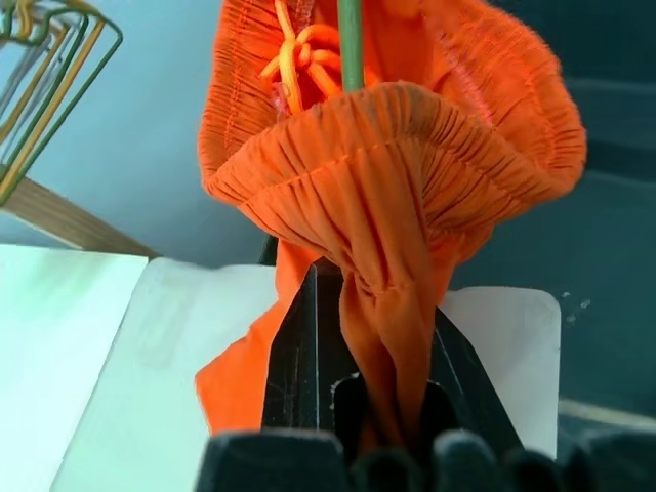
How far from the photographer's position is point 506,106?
0.334 feet

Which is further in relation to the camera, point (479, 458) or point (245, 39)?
point (245, 39)

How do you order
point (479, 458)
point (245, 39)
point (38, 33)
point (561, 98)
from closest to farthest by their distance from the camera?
point (479, 458) → point (561, 98) → point (245, 39) → point (38, 33)

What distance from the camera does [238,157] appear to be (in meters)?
0.07

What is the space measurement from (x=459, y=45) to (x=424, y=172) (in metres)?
0.07

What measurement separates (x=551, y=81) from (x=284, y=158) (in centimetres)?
7.3

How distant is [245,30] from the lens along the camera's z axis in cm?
12.5

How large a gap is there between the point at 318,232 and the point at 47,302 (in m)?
0.51

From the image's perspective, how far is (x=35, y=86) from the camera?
13.78 inches

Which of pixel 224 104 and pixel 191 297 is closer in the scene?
pixel 224 104

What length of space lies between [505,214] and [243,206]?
0.05 meters

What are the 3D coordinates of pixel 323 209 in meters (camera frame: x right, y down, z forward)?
(0.000, -0.005, 0.061)

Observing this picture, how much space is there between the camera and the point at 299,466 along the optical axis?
4.5 cm

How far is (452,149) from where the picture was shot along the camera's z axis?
0.208 ft

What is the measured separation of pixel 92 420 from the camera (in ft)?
1.17

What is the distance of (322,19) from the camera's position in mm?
123

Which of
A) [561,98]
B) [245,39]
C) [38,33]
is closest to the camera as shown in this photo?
[561,98]

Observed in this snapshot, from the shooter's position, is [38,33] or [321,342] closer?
[321,342]

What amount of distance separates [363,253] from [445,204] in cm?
2.0

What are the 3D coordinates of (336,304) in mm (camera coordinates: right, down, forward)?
(2, 10, 68)

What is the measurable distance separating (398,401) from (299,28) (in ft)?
0.36

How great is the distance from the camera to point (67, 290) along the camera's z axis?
0.45 metres

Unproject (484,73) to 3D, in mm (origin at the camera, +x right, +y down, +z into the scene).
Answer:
(42, -45, 107)
